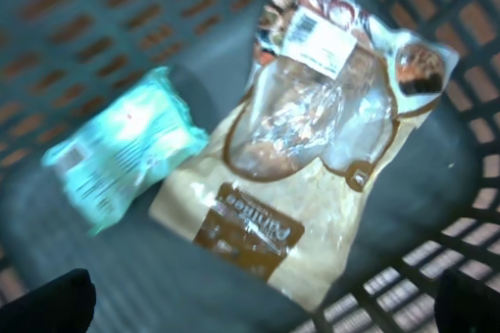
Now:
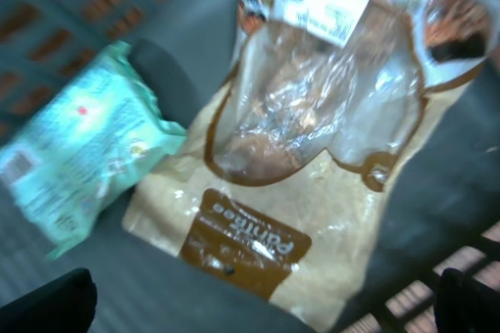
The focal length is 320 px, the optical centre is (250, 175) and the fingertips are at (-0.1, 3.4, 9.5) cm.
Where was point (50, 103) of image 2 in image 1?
[105, 109]
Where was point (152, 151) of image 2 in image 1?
[182, 150]
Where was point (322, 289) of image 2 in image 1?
[311, 272]
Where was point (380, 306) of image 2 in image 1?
[358, 286]
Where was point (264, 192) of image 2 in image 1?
[268, 188]
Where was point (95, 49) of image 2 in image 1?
[143, 70]
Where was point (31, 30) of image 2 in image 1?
[103, 55]
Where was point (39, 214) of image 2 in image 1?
[85, 198]
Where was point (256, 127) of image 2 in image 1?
[264, 136]
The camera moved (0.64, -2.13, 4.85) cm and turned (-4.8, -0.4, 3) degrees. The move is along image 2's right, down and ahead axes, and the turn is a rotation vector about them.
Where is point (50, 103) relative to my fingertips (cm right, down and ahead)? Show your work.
In image 1: (105, 109)
Lens distortion: small
Without the rotation = (105, 109) rotated by (4.8, 0.4, -3) degrees = (101, 89)
Parallax in x = 101 - 50 = 51 px
Pixels from centre = 101 - 250 = -149 px
Depth = (focal length × move right - pixels from centre × move ahead) / parallax = (320 × 0.64 - (-149) × 4.85) / 51 = (204.8 - (-722.65)) / 51 = 927.45 / 51 = 18.2 cm
Right of the camera ≈ -11.5 cm
Down from the camera ≈ -4.2 cm
From the fingertips = (right, down, depth) - fingertips = (-11.5, -4.2, 18.2) - (-0.1, 3.4, 9.5) = (-11.4, -7.6, 8.7) cm
Is that point where the fingertips would close? no
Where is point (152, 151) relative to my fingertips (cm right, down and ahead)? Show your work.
In image 1: (182, 150)
Lens distortion: small
Without the rotation = (182, 150) rotated by (4.8, 0.4, -3) degrees = (182, 126)
Parallax in x = 182 - 152 = 30 px
Pixels from centre = 182 - 250 = -68 px
Depth = (focal length × move right - pixels from centre × move ahead) / parallax = (320 × 0.64 - (-68) × 4.85) / 30 = (204.8 - (-329.8)) / 30 = 534.6 / 30 = 17.8 cm
Right of the camera = (x - centre x) × depth / focal length = (152 - 250) × 17.8 / 320 = -5.5 cm
Down from the camera = (y - centre y) × depth / focal length = (151 - 175) × 17.8 / 320 = -1.3 cm
From the fingertips = (right, down, depth) - fingertips = (-5.5, -1.3, 17.8) - (-0.1, 3.4, 9.5) = (-5.4, -4.7, 8.3) cm
Is that point where the fingertips would close? no
